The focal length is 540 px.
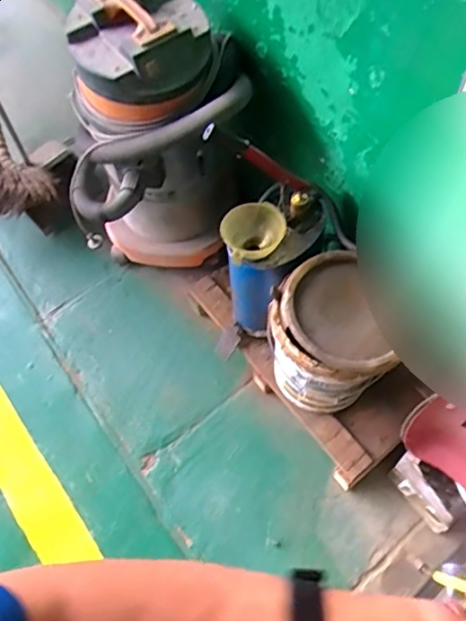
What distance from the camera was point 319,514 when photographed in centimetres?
126.0

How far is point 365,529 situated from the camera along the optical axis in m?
1.247

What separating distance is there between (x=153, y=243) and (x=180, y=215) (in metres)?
0.124

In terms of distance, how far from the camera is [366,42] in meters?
0.866

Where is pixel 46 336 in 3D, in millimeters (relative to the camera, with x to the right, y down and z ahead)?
(-497, 69, 1443)

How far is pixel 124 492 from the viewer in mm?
1272

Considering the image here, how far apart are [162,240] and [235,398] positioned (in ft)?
1.532

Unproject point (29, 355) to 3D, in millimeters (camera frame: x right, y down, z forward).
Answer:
(-539, 118, 1435)

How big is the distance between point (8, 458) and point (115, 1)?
102.4 cm

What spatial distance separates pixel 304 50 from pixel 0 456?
3.714 feet

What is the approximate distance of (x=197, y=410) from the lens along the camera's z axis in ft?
4.529

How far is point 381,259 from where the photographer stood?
105.2 centimetres

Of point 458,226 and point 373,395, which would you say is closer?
point 458,226

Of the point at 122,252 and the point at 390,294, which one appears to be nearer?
the point at 390,294

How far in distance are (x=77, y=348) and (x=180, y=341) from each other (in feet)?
0.894

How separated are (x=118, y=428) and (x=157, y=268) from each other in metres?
0.464

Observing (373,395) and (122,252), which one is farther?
(122,252)

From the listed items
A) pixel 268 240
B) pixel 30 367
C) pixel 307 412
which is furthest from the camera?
pixel 30 367

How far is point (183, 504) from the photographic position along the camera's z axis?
4.210 feet

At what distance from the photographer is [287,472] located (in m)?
1.306

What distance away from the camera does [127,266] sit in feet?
4.965

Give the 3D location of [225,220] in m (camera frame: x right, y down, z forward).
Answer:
(-0.014, -0.180, 1.074)

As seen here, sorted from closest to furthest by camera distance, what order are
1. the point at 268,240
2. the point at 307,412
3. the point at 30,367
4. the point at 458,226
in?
the point at 458,226
the point at 268,240
the point at 307,412
the point at 30,367
